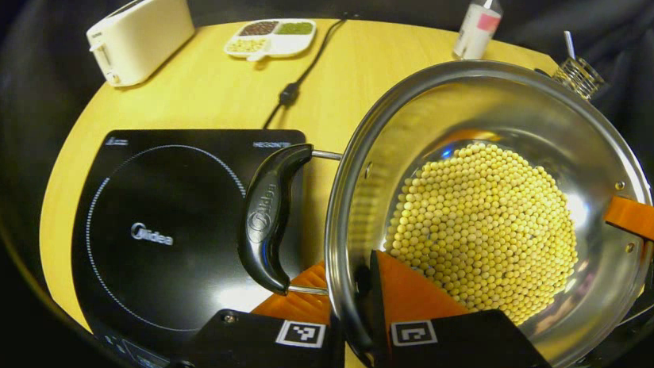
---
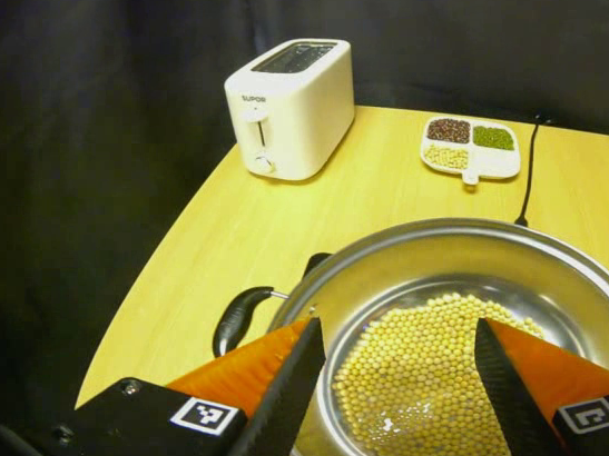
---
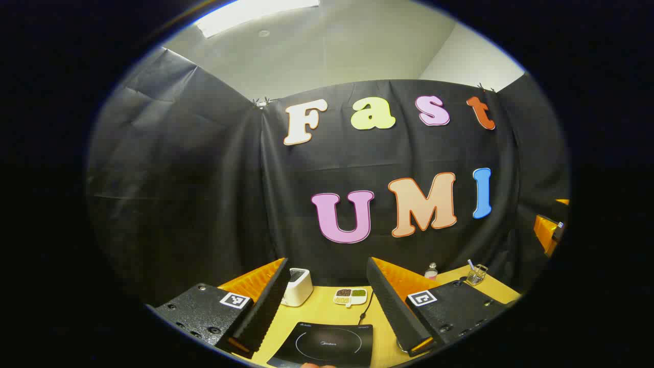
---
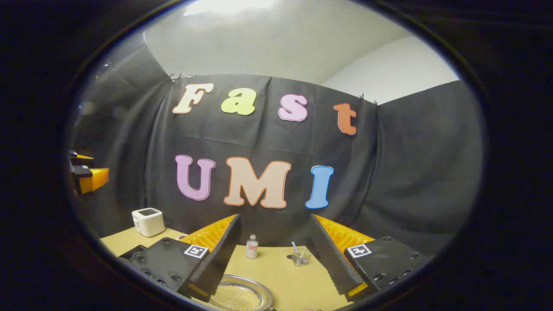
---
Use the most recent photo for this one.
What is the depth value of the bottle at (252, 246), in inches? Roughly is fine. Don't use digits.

Twenty-three inches.

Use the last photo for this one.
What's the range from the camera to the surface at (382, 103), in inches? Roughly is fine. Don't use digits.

Thirty-eight inches.

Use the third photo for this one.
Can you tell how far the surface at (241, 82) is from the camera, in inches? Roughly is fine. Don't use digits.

Forty-eight inches.

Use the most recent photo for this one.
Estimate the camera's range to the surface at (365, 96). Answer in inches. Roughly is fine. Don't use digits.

Fifty inches.

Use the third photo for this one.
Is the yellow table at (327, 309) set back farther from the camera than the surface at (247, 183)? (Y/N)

N.

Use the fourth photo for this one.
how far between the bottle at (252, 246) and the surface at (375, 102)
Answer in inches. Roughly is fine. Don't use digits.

Sixty-eight inches.

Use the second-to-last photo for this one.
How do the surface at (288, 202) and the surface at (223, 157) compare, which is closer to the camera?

The surface at (223, 157).

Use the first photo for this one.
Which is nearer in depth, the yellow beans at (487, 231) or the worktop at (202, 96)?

The yellow beans.

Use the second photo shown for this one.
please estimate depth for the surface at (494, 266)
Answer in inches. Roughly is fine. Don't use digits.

Nine inches.

